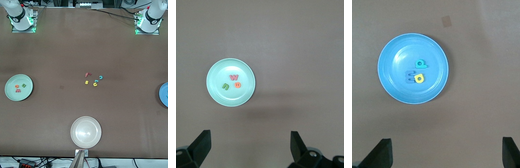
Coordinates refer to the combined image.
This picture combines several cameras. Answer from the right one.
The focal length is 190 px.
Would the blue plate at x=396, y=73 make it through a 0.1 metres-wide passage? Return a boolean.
False
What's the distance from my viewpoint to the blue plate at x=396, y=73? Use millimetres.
538
